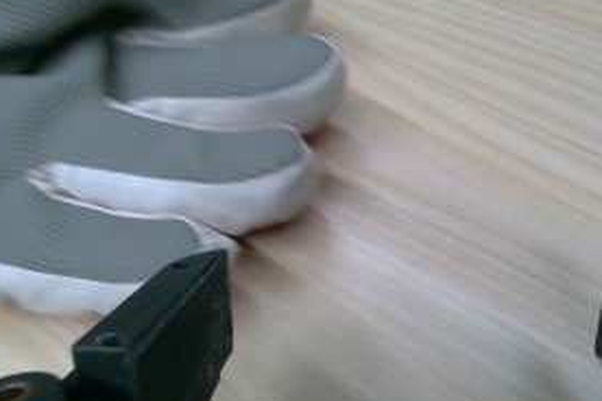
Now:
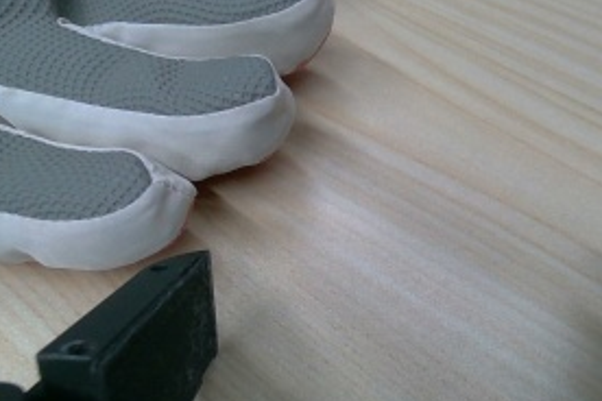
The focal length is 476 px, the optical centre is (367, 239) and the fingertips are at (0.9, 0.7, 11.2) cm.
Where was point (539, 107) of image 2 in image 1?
[534, 148]
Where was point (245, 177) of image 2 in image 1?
[278, 229]
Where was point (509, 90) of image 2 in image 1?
[506, 132]
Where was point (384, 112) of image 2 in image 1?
[395, 159]
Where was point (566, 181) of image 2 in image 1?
[560, 216]
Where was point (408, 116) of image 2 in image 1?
[417, 162]
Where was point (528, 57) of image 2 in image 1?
[522, 100]
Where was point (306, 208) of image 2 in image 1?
[332, 253]
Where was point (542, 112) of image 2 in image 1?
[536, 152]
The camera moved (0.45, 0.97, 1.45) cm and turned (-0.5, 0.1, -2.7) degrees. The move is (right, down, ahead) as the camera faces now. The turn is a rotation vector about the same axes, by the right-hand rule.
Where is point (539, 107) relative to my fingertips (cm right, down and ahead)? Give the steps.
Same point in image 1: (534, 148)
Lens distortion: small
Without the rotation = (534, 148) rotated by (0.5, -0.1, 2.7) degrees = (538, 152)
Parallax in y = 152 − 107 = 45 px
Pixels from centre = 152 − 239 = -87 px
Depth = (focal length × move down − pixels from centre × move ahead) ÷ parallax = (476 × 0.97 − (-87) × 1.45) ÷ 45 = (461.72 − (-126.15)) ÷ 45 = 587.87 ÷ 45 = 13.1 cm
Right of the camera = (x − centre x) × depth ÷ focal length = (539 − 367) × 13.1 ÷ 476 = 4.7 cm
Down from the camera = (y − centre y) × depth ÷ focal length = (107 − 239) × 13.1 ÷ 476 = -3.6 cm
Offset = (right, down, depth) − fingertips = (4.7, -3.6, 13.1) − (0.9, 0.7, 11.2) = (3.8, -4.3, 1.9) cm
Would closing now pinch that exact spot? no
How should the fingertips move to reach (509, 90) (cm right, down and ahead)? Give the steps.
Same point in image 1: (506, 132)
Lens distortion: small
Without the rotation = (506, 132) rotated by (0.5, -0.1, 2.7) degrees = (510, 134)
Parallax in y = 134 − 90 = 44 px
Pixels from centre = 134 − 239 = -105 px
Depth = (focal length × move down − pixels from centre × move ahead) ÷ parallax = (476 × 0.97 − (-105) × 1.45) ÷ 44 = (461.72 − (-152.25)) ÷ 44 = 613.97 ÷ 44 = 14.0 cm
Right of the camera = (x − centre x) × depth ÷ focal length = (509 − 367) × 14.0 ÷ 476 = 4.2 cm
Down from the camera = (y − centre y) × depth ÷ focal length = (90 − 239) × 14.0 ÷ 476 = -4.4 cm
Offset = (right, down, depth) − fingertips = (4.2, -4.4, 14.0) − (0.9, 0.7, 11.2) = (3.3, -5.1, 2.8) cm
Would closing now pinch that exact spot? no
